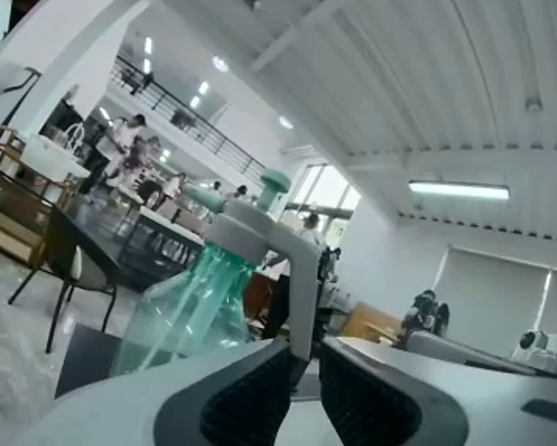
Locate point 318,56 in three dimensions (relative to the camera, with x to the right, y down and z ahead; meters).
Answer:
(0.384, -1.718, 2.096)

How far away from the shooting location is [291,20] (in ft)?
5.507

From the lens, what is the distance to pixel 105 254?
1.033m

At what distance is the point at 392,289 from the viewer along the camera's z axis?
3969 millimetres

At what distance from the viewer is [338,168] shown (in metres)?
3.541

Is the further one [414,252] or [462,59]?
[414,252]

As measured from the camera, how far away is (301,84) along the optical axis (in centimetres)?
263.9

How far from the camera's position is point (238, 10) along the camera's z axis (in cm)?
193.3

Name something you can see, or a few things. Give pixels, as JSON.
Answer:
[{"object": "bottle", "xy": [187, 300]}]

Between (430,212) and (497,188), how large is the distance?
1.987 m

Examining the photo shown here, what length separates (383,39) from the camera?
1.556 metres

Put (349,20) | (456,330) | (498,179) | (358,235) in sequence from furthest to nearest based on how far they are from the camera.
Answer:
(358,235) > (456,330) > (498,179) > (349,20)

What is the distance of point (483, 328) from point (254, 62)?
16.135 feet

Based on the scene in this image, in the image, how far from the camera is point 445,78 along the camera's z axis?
1.540m

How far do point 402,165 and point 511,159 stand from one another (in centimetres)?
127.0

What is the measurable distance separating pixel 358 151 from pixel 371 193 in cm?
89.3

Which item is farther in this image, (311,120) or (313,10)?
(311,120)

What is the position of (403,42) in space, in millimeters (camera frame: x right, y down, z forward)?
(996, -1485, 1479)
